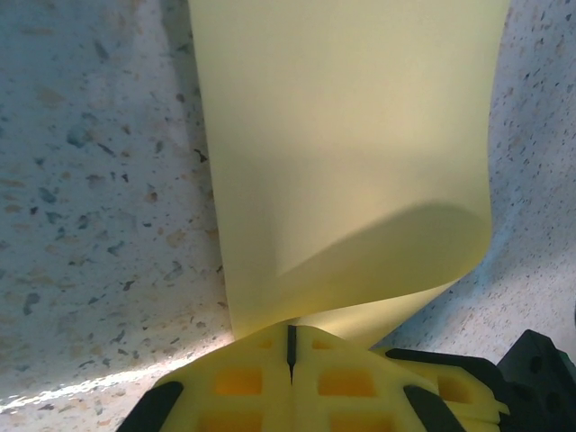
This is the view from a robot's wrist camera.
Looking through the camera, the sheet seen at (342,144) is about 8.9 centimeters away.
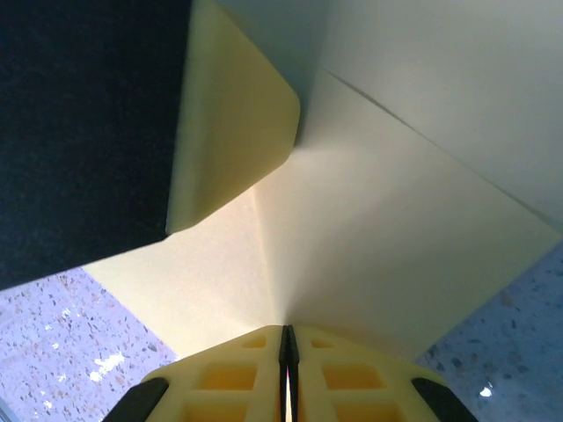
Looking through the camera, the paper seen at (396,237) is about 7.9 centimeters away.
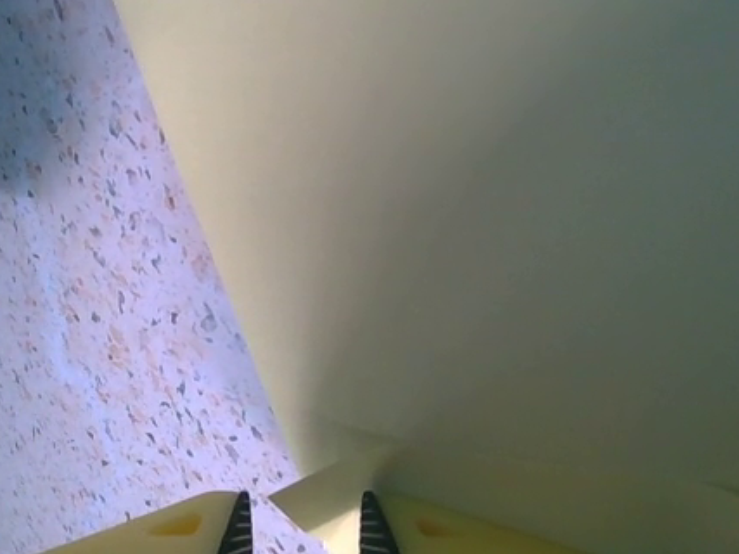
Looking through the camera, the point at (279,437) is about 10.4 centimeters away.
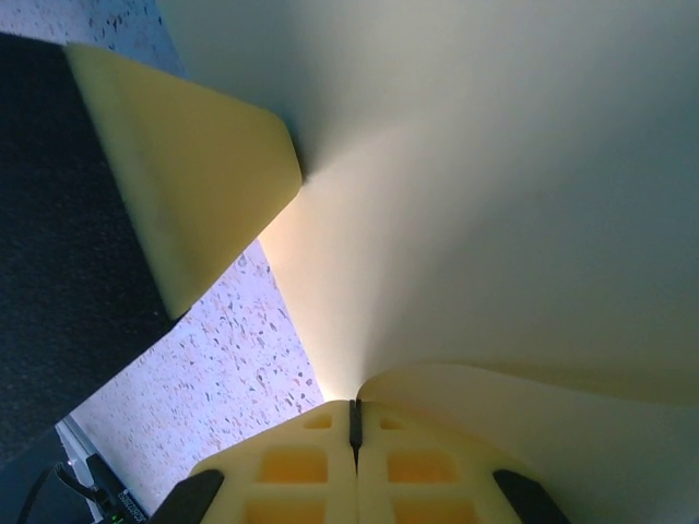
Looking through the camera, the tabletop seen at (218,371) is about 14.8 centimeters away.
